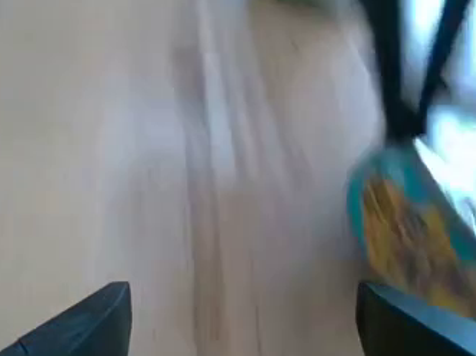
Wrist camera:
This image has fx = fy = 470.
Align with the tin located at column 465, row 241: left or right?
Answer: right
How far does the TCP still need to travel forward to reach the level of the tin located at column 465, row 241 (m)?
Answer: 0.011
